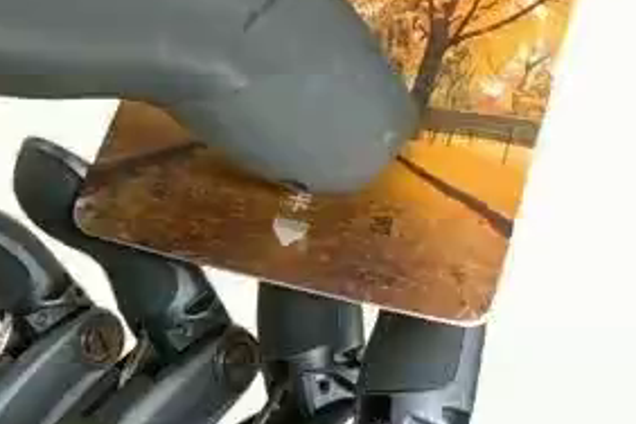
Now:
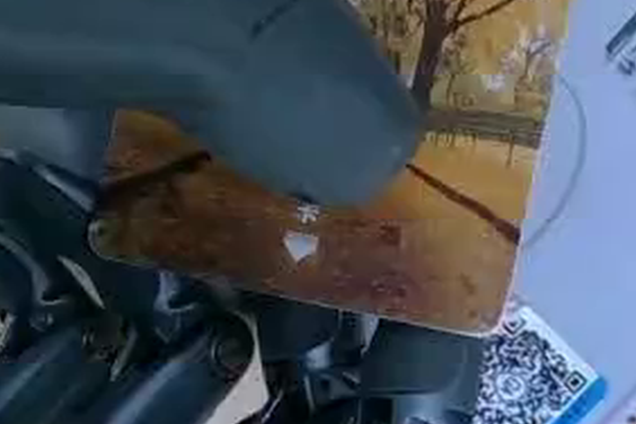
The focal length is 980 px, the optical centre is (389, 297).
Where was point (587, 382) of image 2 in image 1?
out of view
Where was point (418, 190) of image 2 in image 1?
moved
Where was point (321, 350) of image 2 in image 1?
moved
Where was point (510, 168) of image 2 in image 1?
moved
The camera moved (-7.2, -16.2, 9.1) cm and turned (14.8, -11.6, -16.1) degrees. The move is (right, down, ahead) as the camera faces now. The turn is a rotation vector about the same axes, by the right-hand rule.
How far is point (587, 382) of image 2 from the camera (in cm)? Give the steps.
Same point in image 1: out of view, so can't triangulate
Depth ≈ 15.9 cm
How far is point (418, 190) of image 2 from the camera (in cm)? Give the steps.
Same point in image 1: it moved, so can't triangulate
Depth ≈ 12.2 cm
